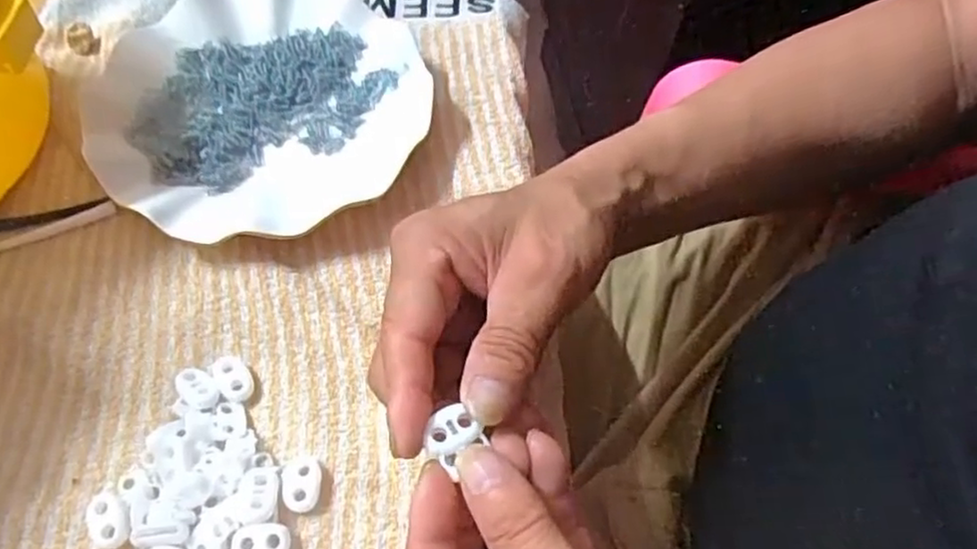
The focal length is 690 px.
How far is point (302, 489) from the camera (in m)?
0.28
